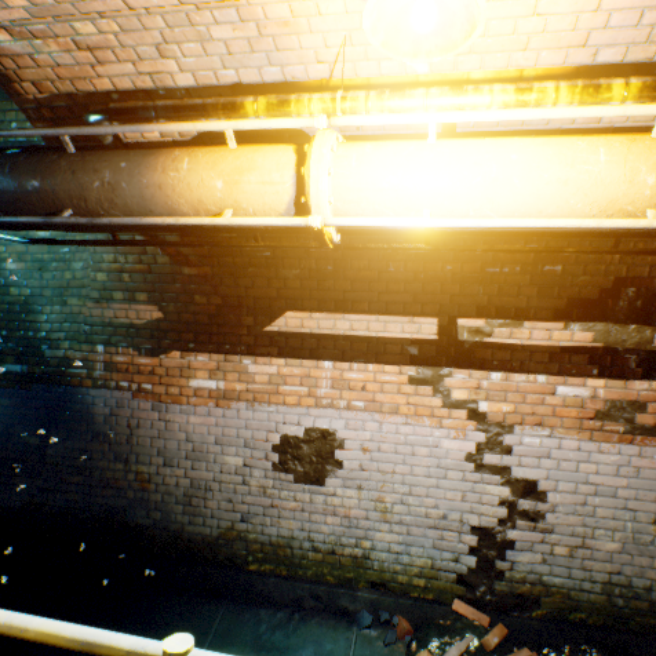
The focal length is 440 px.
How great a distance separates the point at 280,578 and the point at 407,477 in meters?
1.57

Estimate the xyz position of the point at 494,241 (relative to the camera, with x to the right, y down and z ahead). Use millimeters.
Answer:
(1333, -677, 3515)

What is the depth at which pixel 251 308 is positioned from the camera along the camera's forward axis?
13.9 ft

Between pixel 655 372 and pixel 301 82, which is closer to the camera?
pixel 301 82

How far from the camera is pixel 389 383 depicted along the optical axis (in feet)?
13.1

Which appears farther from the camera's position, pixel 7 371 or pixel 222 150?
pixel 7 371

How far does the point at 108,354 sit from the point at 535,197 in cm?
426

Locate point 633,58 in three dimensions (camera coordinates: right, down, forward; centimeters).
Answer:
(174, -152, 253)

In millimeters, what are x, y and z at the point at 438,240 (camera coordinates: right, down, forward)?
(913, -702, 3617)

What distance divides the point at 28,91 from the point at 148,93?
947mm

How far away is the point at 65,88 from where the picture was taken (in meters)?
3.40

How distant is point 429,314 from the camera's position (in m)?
3.85

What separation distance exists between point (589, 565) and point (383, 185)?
3.61 metres

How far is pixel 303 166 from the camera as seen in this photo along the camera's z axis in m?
2.31

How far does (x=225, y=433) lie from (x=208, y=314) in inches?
46.4

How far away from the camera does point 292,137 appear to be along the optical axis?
132 inches

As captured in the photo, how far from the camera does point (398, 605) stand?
378 cm

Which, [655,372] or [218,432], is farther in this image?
[218,432]

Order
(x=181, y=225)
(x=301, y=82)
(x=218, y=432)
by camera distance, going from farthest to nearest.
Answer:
1. (x=218, y=432)
2. (x=301, y=82)
3. (x=181, y=225)

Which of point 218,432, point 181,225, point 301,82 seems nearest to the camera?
point 181,225

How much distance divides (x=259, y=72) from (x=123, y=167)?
1132 mm

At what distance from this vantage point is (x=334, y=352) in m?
4.11

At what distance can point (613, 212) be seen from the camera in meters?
2.01
